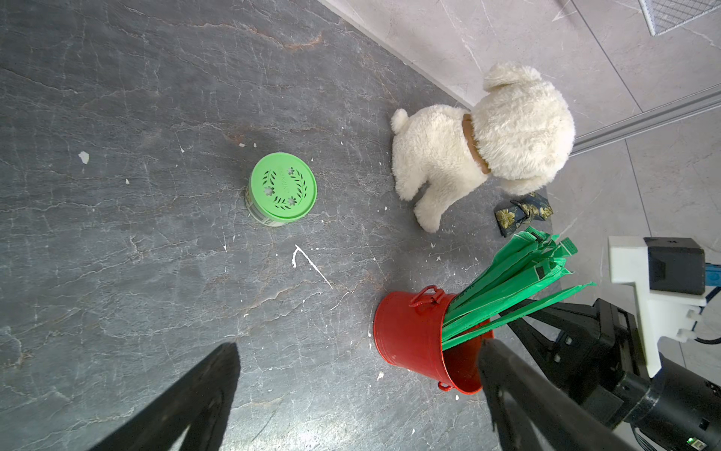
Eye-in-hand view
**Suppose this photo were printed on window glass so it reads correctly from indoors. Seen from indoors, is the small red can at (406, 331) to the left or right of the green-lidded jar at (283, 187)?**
right

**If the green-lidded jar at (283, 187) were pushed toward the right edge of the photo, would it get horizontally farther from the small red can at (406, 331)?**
no

